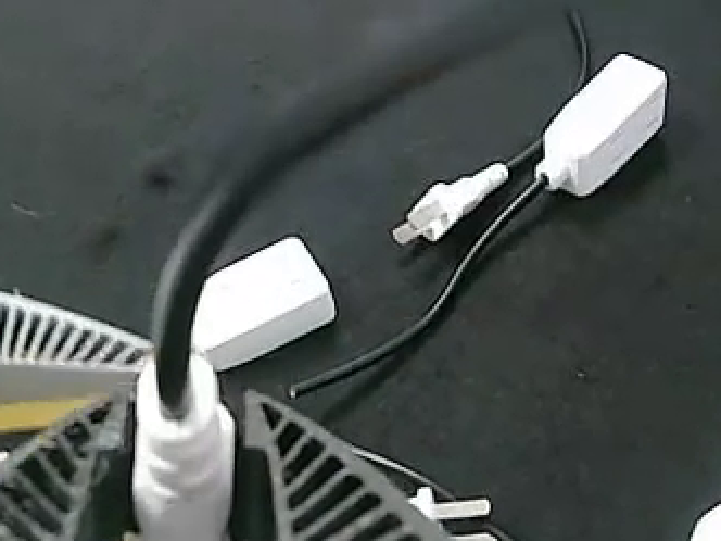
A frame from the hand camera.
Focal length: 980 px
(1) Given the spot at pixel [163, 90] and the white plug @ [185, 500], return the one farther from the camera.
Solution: spot at pixel [163, 90]
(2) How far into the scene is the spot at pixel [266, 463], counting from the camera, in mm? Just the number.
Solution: 113
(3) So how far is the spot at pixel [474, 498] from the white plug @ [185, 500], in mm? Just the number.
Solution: 194
